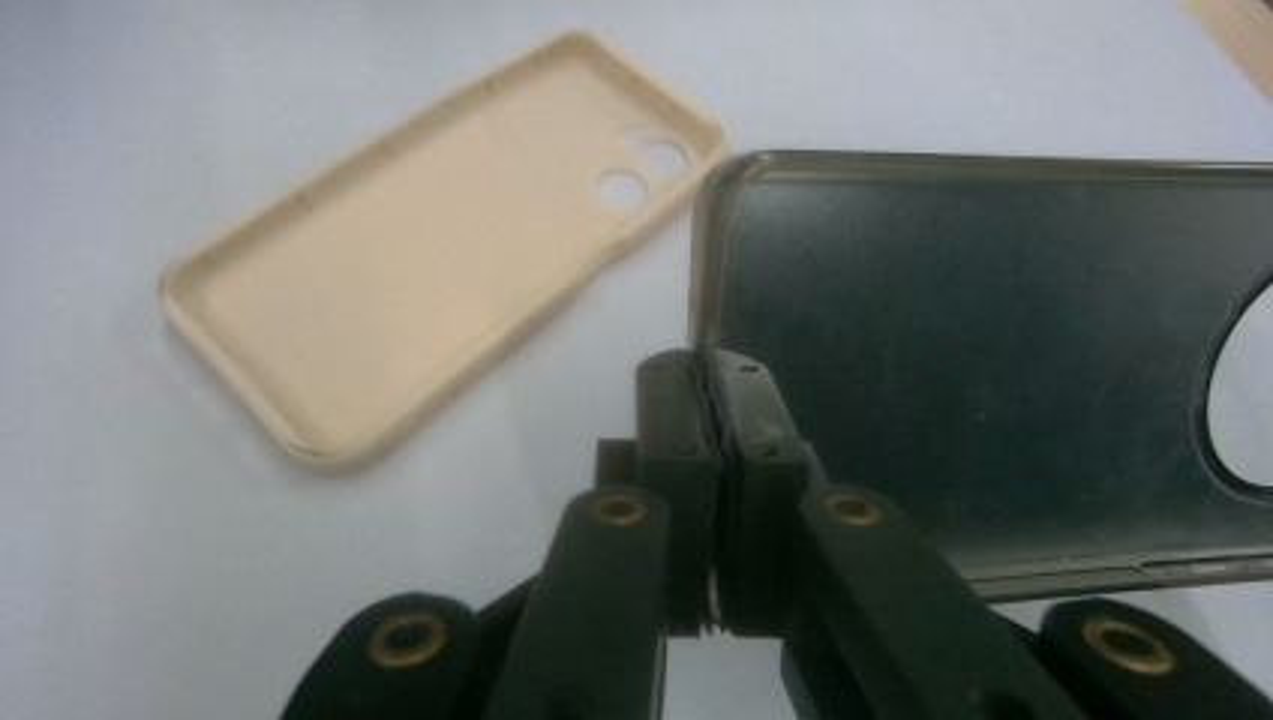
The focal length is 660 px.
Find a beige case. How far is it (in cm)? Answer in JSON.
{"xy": [352, 304], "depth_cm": 19.2}
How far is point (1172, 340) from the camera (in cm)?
10.0
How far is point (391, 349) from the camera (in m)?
0.187
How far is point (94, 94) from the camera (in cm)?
21.3
